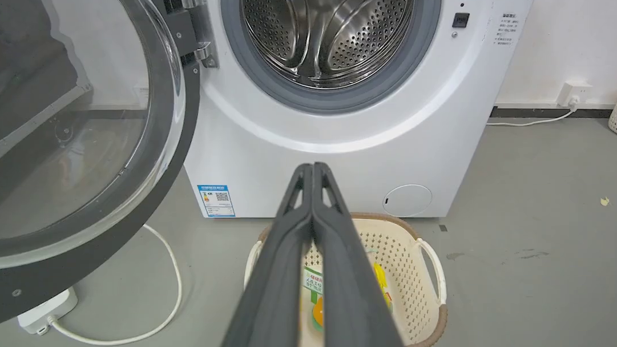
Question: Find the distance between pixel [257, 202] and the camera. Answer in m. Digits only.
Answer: 0.674

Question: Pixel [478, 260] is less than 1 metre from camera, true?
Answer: Yes

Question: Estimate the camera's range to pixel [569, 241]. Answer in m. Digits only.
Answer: 0.662

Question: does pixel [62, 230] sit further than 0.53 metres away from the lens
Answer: No

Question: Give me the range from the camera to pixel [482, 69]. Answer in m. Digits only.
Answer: 0.442

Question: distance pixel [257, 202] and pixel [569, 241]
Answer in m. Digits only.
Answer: 0.780

